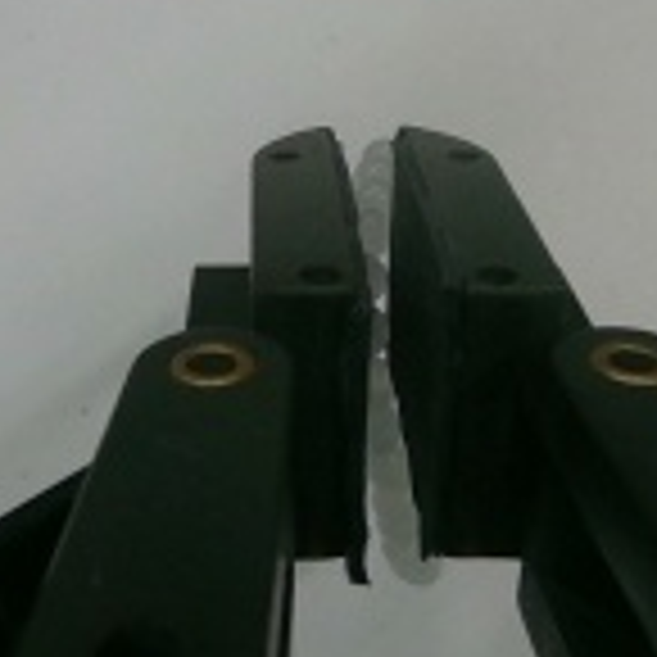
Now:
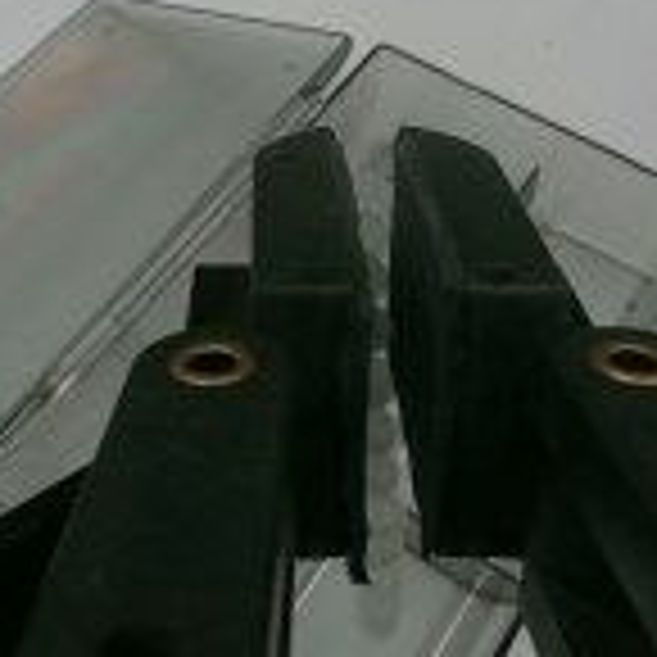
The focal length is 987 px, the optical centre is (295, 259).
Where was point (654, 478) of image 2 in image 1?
on the gripper
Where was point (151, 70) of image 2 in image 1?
out of view
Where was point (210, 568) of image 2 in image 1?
on the gripper
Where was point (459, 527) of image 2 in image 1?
on the gripper
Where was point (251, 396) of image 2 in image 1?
on the gripper
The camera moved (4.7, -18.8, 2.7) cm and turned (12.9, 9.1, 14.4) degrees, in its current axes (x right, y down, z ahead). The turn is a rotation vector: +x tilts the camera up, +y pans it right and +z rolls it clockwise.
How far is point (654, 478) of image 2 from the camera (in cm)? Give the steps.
Match in image 1: it moves with the camera, so can't triangulate
Depth ≈ 6.5 cm
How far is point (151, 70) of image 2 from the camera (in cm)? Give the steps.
Match in image 1: out of view, so can't triangulate
Depth ≈ 37.4 cm
